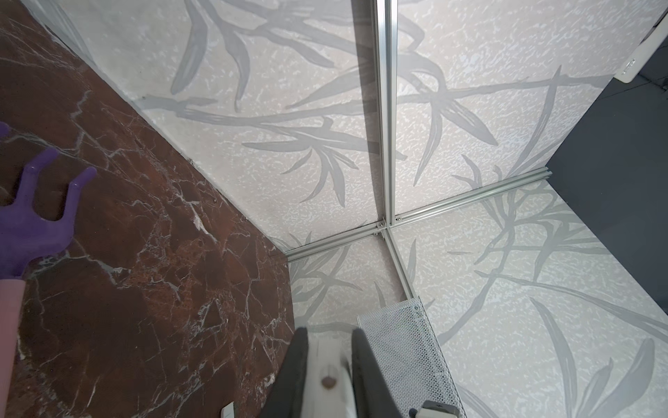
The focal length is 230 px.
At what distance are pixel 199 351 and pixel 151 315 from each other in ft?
0.302

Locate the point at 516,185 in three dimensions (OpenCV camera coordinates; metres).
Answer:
(0.633, -0.075, 0.807)

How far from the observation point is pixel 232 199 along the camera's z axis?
1.923 feet

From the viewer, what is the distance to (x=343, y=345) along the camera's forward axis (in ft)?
0.271

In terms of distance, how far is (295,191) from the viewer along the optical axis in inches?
24.67

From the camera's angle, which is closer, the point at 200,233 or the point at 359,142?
the point at 200,233

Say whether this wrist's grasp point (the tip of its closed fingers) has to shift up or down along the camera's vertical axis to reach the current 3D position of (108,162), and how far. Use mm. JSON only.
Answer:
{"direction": "up", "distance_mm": 101}

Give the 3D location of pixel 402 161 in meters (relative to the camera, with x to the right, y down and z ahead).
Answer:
(0.187, -0.118, 0.628)

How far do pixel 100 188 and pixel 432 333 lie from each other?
27.07 inches

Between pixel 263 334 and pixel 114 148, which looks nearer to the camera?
pixel 114 148

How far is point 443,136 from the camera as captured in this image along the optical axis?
59.1 cm

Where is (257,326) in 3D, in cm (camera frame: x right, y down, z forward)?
(-16.1, 23.5, 49.9)

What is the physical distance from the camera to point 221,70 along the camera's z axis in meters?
0.365

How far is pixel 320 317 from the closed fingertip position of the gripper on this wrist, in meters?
0.721

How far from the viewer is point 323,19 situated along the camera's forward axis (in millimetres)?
346

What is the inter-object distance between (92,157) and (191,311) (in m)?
0.215

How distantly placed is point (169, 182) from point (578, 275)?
3.356 feet

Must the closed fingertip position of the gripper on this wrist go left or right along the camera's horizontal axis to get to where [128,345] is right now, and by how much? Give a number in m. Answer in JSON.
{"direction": "left", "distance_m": 0.211}

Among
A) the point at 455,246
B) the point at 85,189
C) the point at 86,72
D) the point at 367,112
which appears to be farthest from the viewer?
the point at 455,246

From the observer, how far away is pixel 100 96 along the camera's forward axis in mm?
291

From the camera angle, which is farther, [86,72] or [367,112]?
[367,112]

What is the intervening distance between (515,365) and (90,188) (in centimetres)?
90.1

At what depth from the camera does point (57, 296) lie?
198 mm

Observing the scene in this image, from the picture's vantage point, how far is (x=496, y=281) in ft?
2.302

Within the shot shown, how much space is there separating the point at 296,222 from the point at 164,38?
1.671ft

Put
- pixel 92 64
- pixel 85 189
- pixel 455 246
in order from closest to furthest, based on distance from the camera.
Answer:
pixel 85 189 → pixel 92 64 → pixel 455 246

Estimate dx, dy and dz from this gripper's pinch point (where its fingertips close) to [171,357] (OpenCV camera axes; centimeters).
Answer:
(-19.5, 11.9, 19.0)
